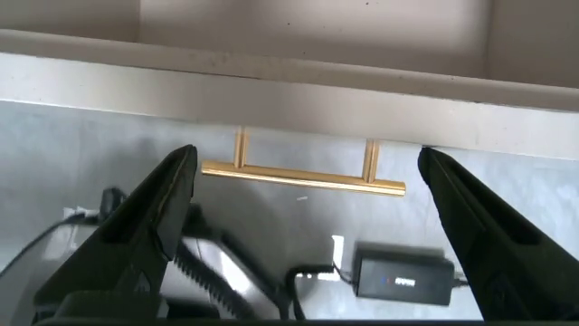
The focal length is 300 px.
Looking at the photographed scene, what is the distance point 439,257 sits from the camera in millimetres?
690

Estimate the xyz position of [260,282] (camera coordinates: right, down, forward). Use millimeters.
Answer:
(-42, 177, 436)

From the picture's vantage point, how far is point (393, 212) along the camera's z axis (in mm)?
677

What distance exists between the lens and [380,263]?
0.67 metres

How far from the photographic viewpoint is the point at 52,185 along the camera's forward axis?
2.178 ft

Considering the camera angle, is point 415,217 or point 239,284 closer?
point 239,284

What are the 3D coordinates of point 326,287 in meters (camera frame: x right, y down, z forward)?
(0.092, 0.304, 0.714)

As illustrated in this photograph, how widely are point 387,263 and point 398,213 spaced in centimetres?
11.9

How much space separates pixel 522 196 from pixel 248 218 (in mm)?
606

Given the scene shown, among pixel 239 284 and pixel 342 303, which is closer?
pixel 239 284

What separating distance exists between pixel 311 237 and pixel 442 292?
12.98 inches

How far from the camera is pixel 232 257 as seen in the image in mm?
426

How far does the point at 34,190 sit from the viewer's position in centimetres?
66.7

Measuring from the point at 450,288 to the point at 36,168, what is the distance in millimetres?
985

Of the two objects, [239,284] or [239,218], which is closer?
[239,284]

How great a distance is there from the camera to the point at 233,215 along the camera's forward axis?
2.250ft

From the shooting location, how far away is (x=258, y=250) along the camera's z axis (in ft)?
2.31

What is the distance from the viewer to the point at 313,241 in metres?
0.69

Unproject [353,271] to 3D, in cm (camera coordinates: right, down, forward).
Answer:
(15.6, 26.0, 70.3)

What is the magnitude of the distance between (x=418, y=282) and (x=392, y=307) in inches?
4.00

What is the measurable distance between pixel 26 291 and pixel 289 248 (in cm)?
47.3
